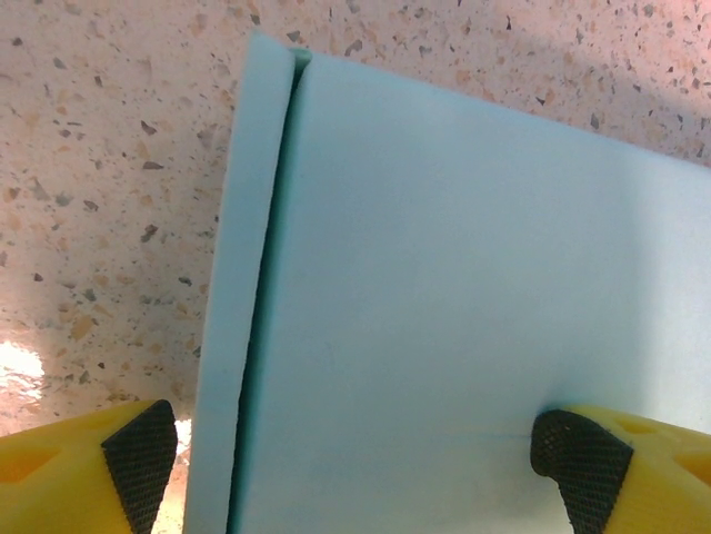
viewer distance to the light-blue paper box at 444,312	3.1 in.
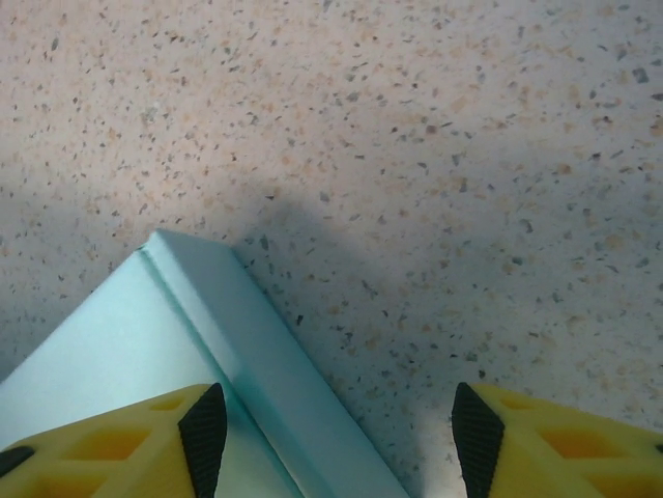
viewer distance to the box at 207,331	4.0 in.
